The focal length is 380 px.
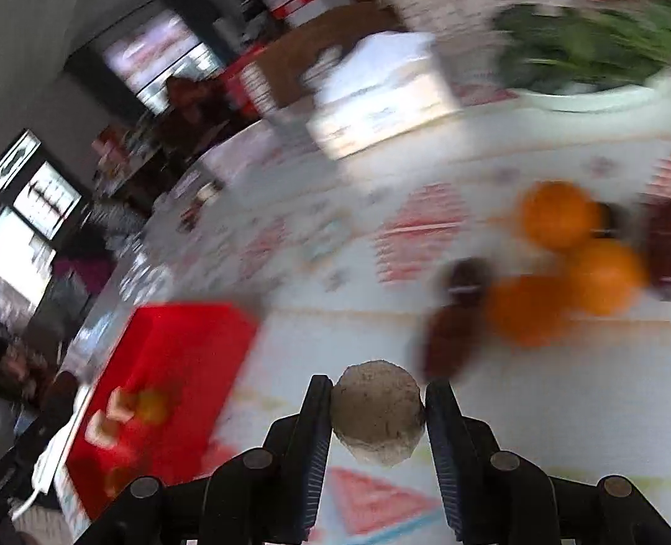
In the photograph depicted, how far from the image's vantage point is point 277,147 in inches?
23.96

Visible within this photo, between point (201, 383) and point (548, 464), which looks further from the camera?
point (201, 383)

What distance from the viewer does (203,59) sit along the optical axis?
18.474 ft

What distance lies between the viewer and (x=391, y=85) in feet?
1.11

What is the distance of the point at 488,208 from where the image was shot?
23.7 centimetres

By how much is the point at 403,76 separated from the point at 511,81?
4.27 inches

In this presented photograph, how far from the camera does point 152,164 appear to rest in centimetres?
360.9

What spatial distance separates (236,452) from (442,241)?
20.0 cm

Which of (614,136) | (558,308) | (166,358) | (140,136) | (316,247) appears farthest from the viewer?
(140,136)

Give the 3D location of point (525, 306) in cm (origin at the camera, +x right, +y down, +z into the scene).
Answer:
(8.1, 1.4, 14.8)

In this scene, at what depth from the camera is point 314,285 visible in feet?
0.98

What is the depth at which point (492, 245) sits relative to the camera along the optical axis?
21.6 centimetres

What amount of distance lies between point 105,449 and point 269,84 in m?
0.96

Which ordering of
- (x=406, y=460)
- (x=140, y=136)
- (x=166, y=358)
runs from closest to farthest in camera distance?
(x=406, y=460) → (x=166, y=358) → (x=140, y=136)

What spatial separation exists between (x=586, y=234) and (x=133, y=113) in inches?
247.53

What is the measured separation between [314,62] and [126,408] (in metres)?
0.87

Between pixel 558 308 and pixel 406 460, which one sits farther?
pixel 406 460

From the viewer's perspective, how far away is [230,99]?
11.601ft

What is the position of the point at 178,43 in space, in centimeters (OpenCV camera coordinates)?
(-279.6, -393.7, 531.8)

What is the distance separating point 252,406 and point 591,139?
30.9 centimetres

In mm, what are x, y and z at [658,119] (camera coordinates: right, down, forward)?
(229, -116, 185)

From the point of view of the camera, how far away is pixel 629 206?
6.62 inches

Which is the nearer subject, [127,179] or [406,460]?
[406,460]
